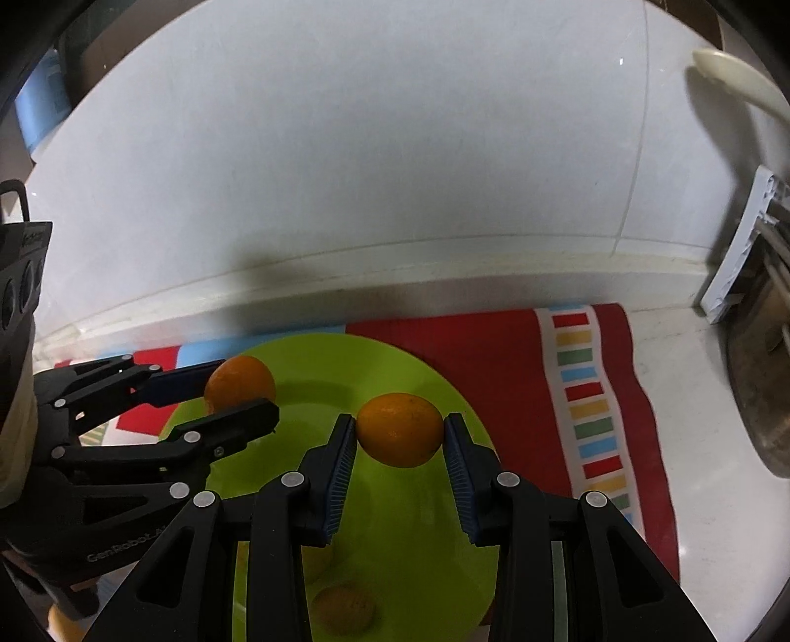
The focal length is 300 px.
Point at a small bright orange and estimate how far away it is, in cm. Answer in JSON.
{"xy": [399, 426], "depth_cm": 10.8}
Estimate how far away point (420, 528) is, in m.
0.126
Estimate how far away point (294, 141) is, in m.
0.128
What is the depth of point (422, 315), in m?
0.204
